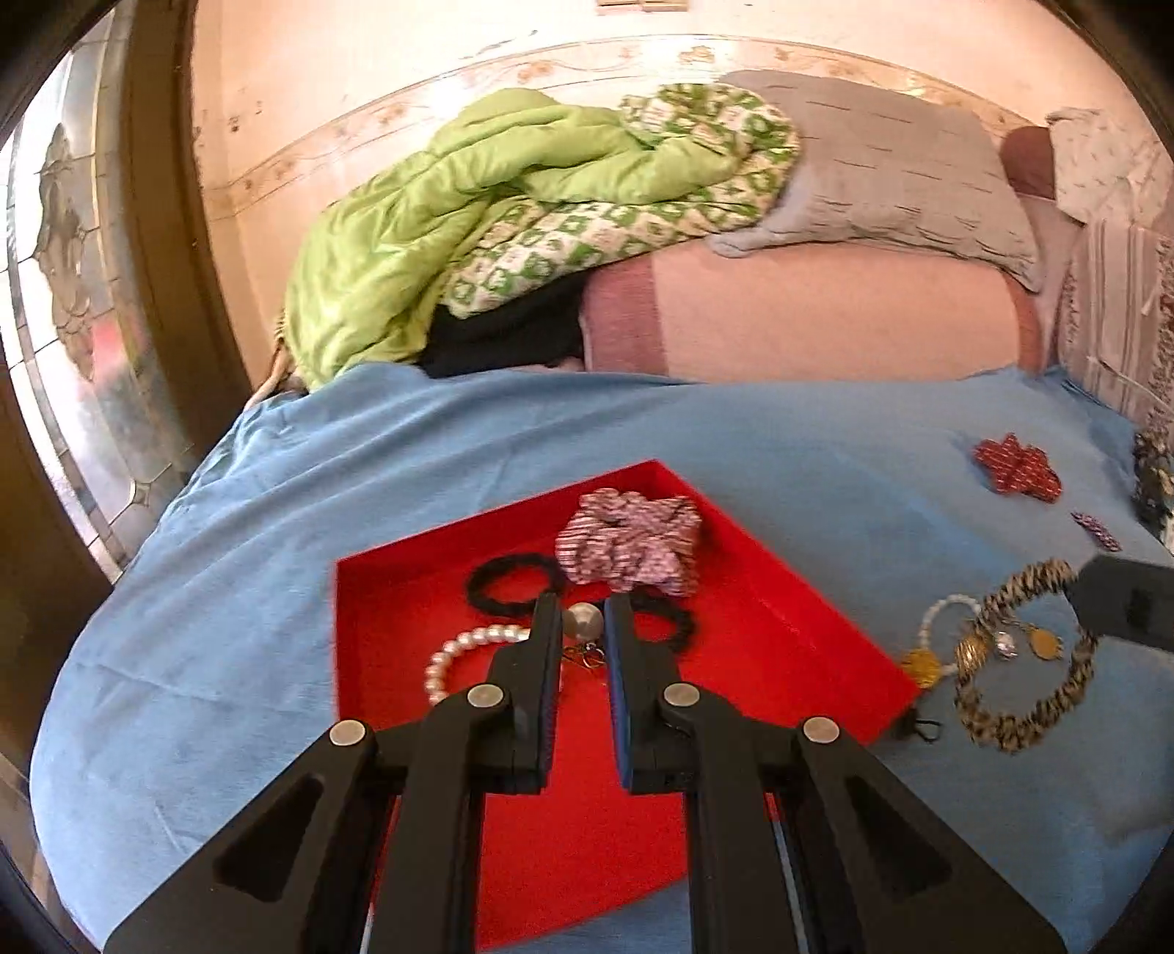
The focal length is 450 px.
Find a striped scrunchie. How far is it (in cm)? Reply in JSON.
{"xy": [632, 544], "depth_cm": 25.2}
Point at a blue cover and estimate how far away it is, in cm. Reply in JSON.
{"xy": [808, 456], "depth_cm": 36.7}
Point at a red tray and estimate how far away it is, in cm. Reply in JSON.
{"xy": [382, 588], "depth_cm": 27.8}
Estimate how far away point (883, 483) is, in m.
0.318
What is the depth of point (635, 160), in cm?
48.7
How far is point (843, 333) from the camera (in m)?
0.511
